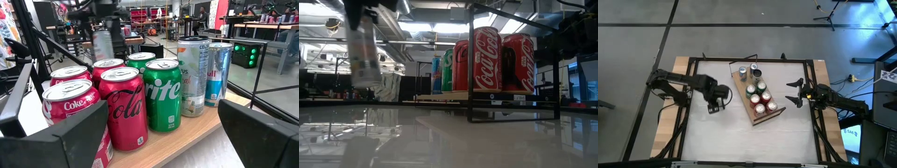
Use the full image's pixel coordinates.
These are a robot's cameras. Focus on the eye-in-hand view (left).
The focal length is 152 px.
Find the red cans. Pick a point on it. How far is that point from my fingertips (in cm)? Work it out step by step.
Where the fingertips would meet: at (164, 109), depth: about 10.9 cm
Red cans: at (123, 107), depth: about 20.9 cm
Forward = object depth - fingertip depth = 20.9 - 10.9 = 10.0 cm
Right of the fingertips: about -4.6 cm
Down from the fingertips: about 1.4 cm
Distance = sqrt(forward^2 + right^2 + down^2) = sqrt(10.0^2 + (-4.6)^2 + 1.4^2) = 11.1 cm
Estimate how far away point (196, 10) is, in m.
4.705
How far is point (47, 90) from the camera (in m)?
0.184
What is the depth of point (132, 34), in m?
2.257
